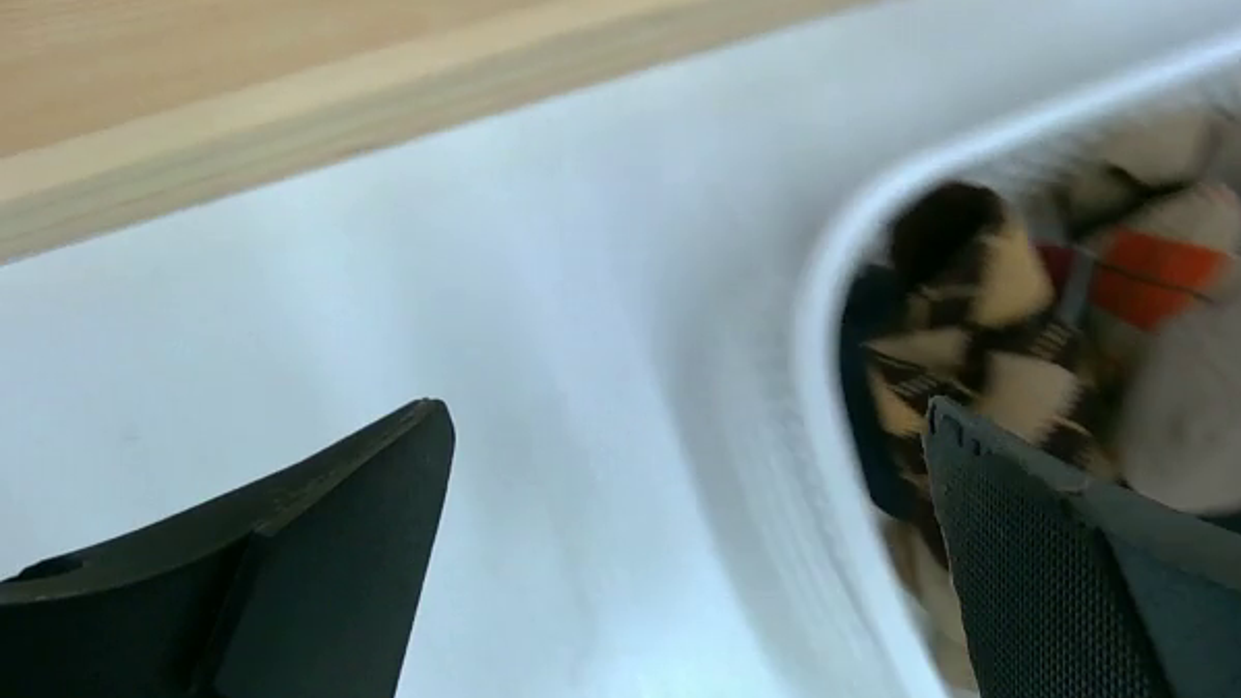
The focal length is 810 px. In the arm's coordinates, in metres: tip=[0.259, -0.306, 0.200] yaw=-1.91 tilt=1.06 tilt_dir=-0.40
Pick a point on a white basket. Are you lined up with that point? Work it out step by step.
White basket: pixel (831, 603)
Where the gripper would land if lowered straight down: (634, 446)
Offset right in the image ~ 0.079 m
Offset up in the image ~ -0.062 m
Image right, in the arm's axes = (cos(yaw), sin(yaw)) = (cos(-1.91), sin(-1.91)) = (-0.333, -0.943)
Image up, in the arm's axes = (-sin(yaw), cos(yaw)) = (0.943, -0.333)
Move = offset right * image right + offset up * image up = 0.079 * (-0.333, -0.943) + (-0.062) * (0.943, -0.333) = (-0.085, -0.054) m
Goal = tip + move = (0.259, -0.306) + (-0.085, -0.054) = (0.174, -0.360) m
Length of the move = sqrt((-0.085)**2 + (-0.054)**2) = 0.101 m
Lined up (within 0.02 m)? 0.101 >= 0.02, so no
